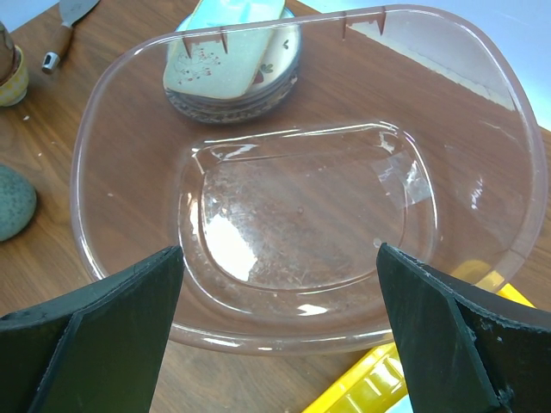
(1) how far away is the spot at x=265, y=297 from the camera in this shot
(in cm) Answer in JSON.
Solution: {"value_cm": 39.9}
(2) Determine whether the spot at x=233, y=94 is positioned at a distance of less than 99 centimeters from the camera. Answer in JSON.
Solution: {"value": true}
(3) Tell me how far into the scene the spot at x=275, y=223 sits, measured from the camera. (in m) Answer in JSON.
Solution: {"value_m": 0.436}
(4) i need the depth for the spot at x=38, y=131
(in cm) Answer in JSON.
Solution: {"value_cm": 53.6}
